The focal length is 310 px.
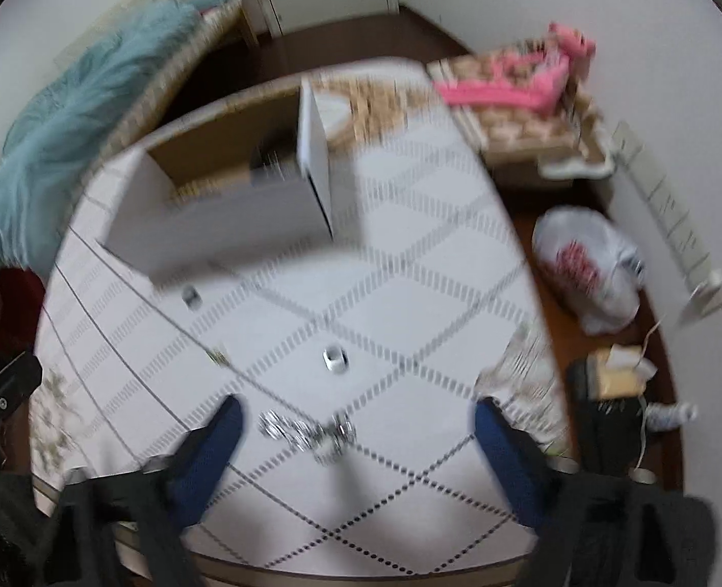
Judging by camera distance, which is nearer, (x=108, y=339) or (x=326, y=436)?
(x=326, y=436)

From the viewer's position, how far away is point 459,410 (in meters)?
0.165

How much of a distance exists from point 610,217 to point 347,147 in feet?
2.343

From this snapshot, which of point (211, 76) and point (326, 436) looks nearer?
point (326, 436)

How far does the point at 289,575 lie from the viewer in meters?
0.133

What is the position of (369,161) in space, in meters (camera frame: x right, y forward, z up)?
(0.008, 0.256, 0.114)

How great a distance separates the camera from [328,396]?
180 millimetres

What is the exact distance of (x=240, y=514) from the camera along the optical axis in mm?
154

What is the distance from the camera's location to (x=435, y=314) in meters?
0.192

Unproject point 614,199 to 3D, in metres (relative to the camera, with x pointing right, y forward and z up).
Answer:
(0.611, 0.554, 0.240)

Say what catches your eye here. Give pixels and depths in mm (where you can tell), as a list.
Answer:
- silver chain (309,431)
- pink plush toy (513,84): 626 mm
- white plastic bag (589,272): 450 mm
- small charm (218,357): 202 mm
- dark ring (335,359)

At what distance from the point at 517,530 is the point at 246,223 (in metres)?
0.261

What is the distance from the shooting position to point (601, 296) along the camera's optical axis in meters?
0.459

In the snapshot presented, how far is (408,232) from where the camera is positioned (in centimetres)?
21.9

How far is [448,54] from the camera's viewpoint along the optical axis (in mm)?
1141

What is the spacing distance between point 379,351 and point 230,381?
0.334ft

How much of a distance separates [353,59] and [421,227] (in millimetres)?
1464

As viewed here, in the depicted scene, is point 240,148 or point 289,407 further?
point 240,148
